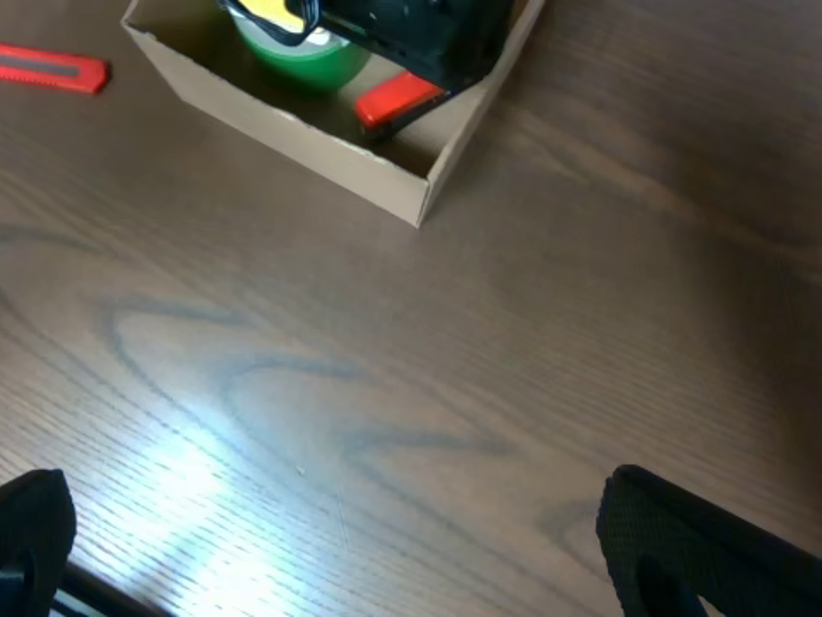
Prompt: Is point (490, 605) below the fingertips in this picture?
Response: yes

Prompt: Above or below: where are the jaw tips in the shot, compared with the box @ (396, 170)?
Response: below

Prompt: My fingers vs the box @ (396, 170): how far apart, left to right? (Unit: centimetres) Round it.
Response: right by 3 centimetres

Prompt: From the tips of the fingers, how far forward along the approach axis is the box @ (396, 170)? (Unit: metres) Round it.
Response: 0.20 metres

